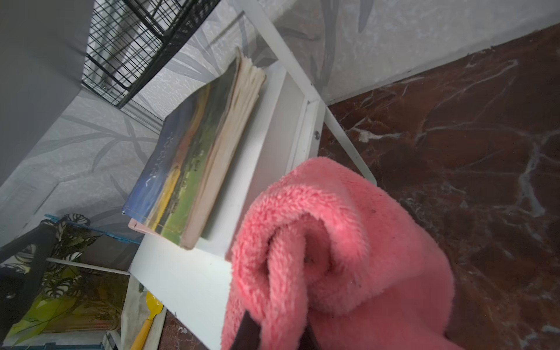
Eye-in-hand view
Input: If I drew a straight line from the spot at 208,173 to the spot at 79,200, how long would it be, in cm?
Output: approximately 73cm
Input: At what distance from the camera does the spot at 254,183 appear, in cm?
Output: approximately 13cm
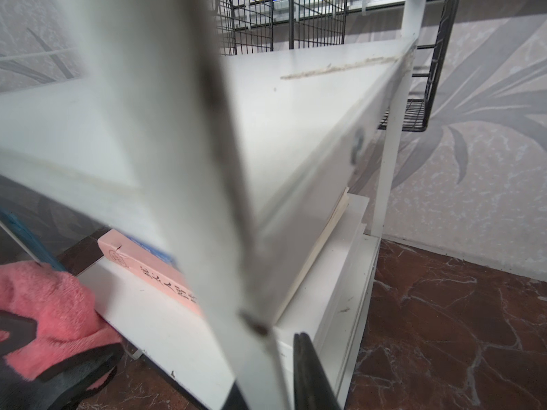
Input: If I drew a straight line from the spot at 545,264 to the spot at 423,188, how long would it be, in cm?
Output: approximately 23cm
Input: At what distance from the camera does the spot at 40,72 appear, in cm?
Output: approximately 55cm
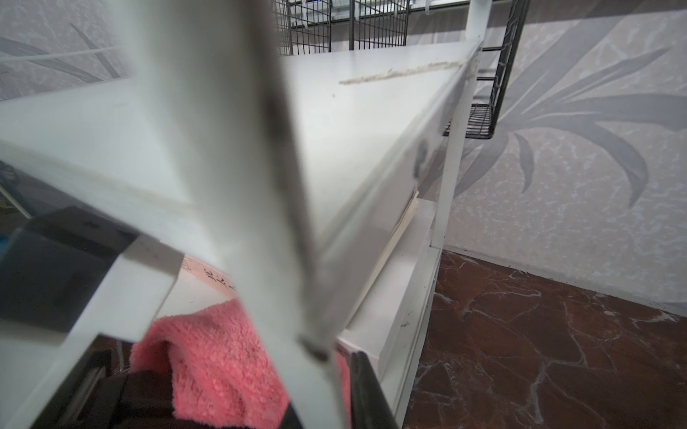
Input: If I drew a straight line from the spot at 596,274 to the spot at 67,277, how long would it be, in cm?
Output: approximately 64cm
Input: At what distance from the camera does the spot at 67,277 appear, in cm?
Output: approximately 8cm
